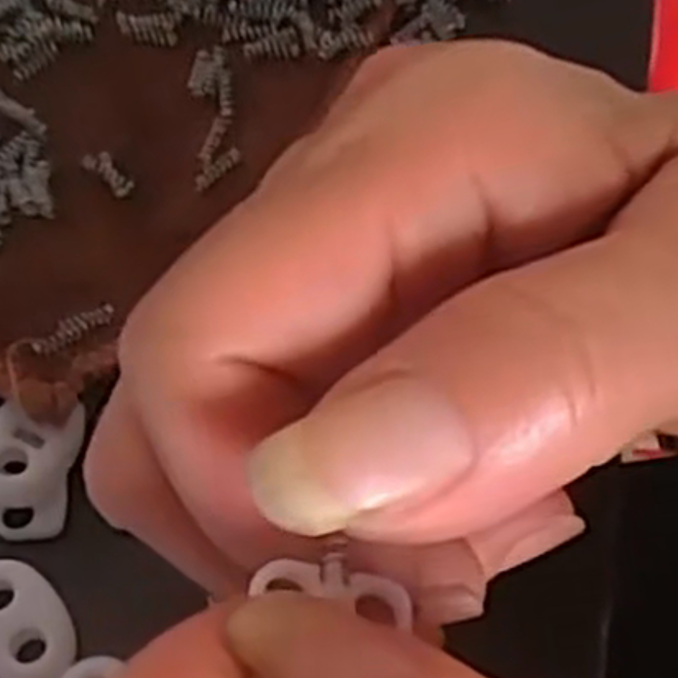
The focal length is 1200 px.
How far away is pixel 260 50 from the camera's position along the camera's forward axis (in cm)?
25.4

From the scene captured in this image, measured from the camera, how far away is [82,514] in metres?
0.198

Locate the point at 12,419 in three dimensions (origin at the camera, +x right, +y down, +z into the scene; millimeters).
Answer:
(-54, 13, 196)

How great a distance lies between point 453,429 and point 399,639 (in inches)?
0.87

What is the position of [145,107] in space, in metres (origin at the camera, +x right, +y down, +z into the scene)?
(-0.039, -0.046, 0.242)

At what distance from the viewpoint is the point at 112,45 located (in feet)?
0.829

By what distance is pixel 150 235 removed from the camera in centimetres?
22.7

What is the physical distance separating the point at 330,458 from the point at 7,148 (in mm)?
144

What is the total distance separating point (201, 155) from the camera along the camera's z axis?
0.777 feet

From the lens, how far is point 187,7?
259 millimetres

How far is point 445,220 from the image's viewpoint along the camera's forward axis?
135 millimetres

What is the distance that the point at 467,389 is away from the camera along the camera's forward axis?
12.1 centimetres

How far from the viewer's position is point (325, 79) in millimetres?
250

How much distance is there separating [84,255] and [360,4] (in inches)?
3.35

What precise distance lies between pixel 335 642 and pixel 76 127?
0.150 meters

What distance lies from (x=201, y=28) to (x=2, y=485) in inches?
4.43

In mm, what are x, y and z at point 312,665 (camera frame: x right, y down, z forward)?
(-3, 32, 115)
